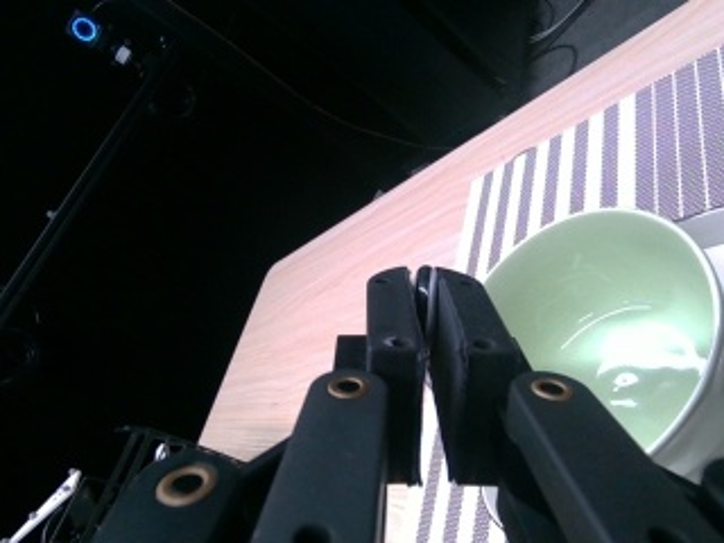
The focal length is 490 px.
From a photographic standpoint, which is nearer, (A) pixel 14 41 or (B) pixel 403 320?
(B) pixel 403 320

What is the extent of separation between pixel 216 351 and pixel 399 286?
4.468 feet

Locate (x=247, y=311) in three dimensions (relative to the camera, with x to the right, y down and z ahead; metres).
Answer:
(-0.338, 0.118, 1.467)

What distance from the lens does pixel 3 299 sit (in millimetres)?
1063

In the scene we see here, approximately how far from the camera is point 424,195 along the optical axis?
0.513 meters

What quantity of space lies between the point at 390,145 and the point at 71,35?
3.206 ft

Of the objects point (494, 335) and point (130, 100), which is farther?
point (130, 100)

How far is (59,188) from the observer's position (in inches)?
47.13

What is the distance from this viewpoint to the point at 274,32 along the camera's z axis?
1473 mm

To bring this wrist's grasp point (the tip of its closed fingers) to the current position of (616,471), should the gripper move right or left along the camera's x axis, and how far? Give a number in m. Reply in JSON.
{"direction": "right", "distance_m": 0.017}

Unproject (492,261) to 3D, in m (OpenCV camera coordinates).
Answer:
(0.098, -0.008, 0.371)

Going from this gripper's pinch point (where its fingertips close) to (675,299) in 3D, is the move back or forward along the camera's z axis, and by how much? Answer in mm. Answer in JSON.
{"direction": "forward", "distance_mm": 99}

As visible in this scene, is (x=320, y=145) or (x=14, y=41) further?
(x=320, y=145)

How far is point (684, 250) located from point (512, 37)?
5.841 ft

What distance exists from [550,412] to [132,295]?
1.351 meters

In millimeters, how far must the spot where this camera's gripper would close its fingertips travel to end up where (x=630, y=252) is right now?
148

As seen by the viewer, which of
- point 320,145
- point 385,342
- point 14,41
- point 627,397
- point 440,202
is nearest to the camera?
point 385,342

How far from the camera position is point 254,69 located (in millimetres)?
1503

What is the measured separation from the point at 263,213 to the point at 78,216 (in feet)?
1.705

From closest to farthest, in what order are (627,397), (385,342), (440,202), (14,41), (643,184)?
(385,342) < (627,397) < (643,184) < (440,202) < (14,41)

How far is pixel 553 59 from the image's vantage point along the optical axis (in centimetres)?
164.3

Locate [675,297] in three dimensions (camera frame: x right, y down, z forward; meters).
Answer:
(0.136, 0.011, 0.210)

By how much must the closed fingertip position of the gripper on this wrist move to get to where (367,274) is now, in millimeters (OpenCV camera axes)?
(-4, -3, 420)

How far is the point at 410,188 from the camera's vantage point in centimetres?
54.9

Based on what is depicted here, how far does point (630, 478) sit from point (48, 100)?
148.8 cm

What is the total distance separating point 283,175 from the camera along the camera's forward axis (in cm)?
162.1

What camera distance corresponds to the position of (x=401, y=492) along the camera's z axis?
331mm
